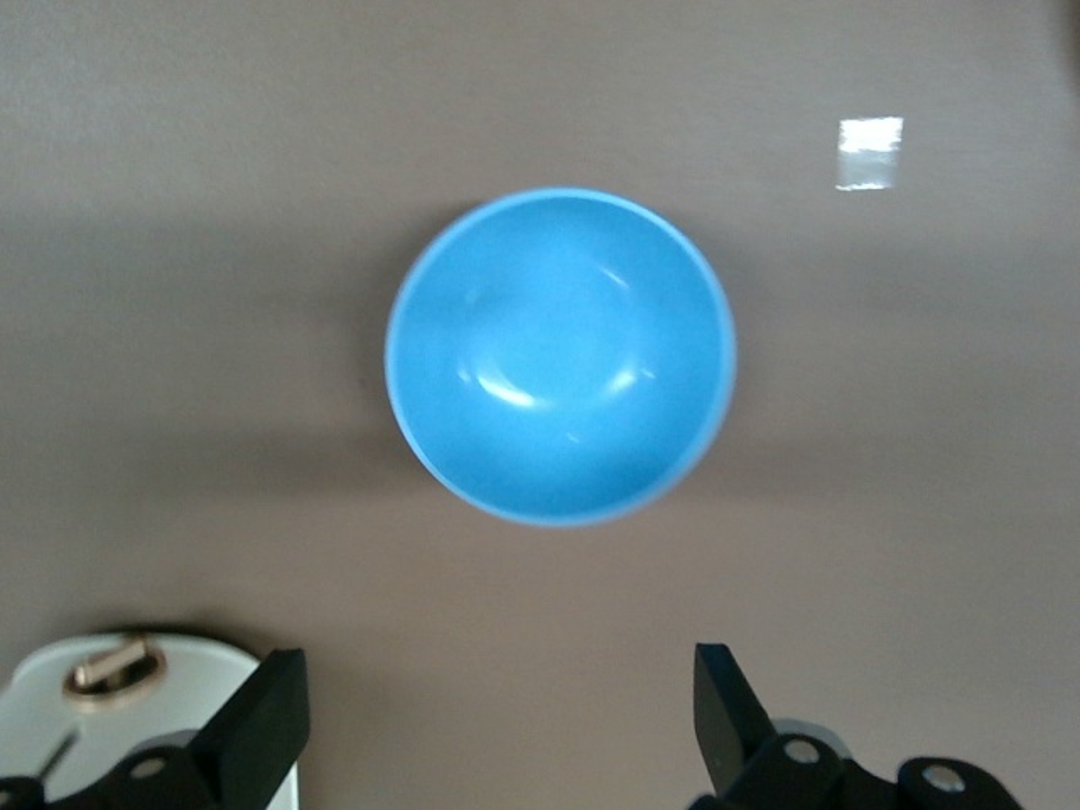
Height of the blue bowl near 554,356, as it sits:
54mm.
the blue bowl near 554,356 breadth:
135mm.
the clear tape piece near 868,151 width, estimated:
28mm.
